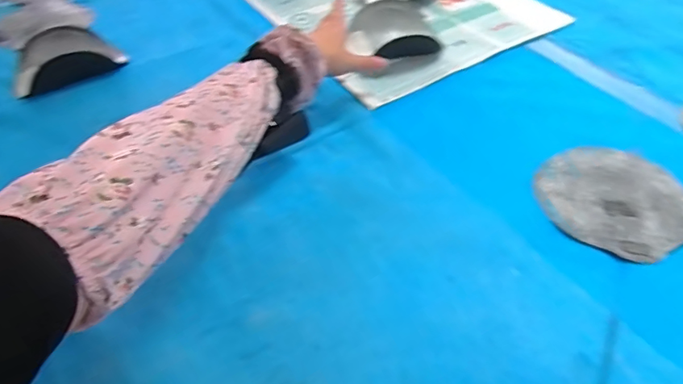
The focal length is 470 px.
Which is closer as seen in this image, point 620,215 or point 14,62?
point 620,215

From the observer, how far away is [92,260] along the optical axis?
0.846 feet

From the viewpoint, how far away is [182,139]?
1.079ft

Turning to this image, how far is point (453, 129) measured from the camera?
1.791ft

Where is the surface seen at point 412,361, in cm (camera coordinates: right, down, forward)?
(5.6, 13.4, 36.8)

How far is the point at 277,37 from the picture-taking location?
0.46 m

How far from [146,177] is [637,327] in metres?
0.39

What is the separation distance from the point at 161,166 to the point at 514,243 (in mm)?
320

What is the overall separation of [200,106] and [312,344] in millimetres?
209

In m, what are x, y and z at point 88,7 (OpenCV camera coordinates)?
(-0.452, -0.329, 0.834)

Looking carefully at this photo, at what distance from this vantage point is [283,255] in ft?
1.46

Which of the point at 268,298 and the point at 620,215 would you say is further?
the point at 620,215

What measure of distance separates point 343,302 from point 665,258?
0.30 m

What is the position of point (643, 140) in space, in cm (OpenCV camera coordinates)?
(33.8, -5.7, 52.0)

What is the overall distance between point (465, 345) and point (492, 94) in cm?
33.7

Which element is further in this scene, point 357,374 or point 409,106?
point 409,106

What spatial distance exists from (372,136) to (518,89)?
20.4 cm

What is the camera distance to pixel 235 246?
1.477 ft

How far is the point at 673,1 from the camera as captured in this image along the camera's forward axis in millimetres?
758

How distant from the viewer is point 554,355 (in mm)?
370

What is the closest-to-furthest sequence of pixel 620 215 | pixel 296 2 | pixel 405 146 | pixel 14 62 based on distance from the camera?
pixel 620 215 < pixel 405 146 < pixel 14 62 < pixel 296 2

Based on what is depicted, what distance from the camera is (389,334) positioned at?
38.3 centimetres

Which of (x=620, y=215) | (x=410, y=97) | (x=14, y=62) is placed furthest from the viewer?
(x=14, y=62)
